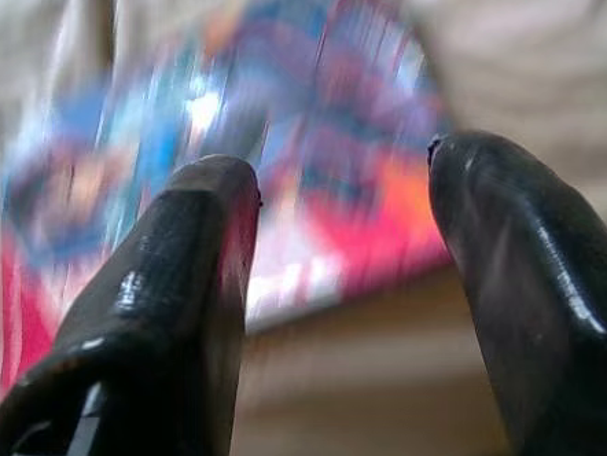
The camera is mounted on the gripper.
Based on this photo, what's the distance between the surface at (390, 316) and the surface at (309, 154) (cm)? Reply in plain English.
Taking depth into account, the surface at (390, 316) and the surface at (309, 154) are 7.3 centimetres apart.
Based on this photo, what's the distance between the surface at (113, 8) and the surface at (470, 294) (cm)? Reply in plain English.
Taking depth into account, the surface at (113, 8) and the surface at (470, 294) are 30.9 centimetres apart.
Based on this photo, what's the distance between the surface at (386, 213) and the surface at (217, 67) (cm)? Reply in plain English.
Taking depth into account, the surface at (386, 213) and the surface at (217, 67) are 11.7 centimetres apart.
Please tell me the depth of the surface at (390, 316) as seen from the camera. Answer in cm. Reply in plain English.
The distance between the lens and the surface at (390, 316) is 20.3 centimetres.
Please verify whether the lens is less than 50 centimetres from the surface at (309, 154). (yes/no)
yes
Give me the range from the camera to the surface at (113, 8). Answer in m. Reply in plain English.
Seen from the camera, the surface at (113, 8) lies at a depth of 0.325 metres.
